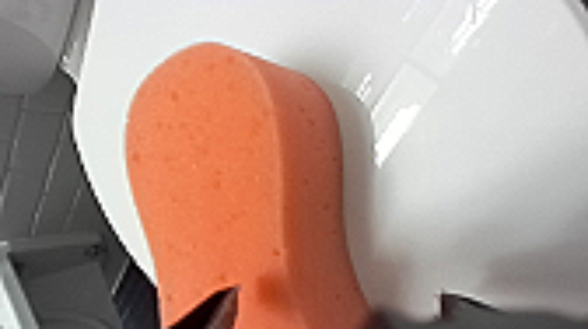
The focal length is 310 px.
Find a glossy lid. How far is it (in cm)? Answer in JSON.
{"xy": [491, 166], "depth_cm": 13.2}
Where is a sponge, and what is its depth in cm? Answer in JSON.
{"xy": [236, 183], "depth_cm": 14.0}
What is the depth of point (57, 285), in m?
0.888
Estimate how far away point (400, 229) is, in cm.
15.5
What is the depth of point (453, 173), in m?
0.140
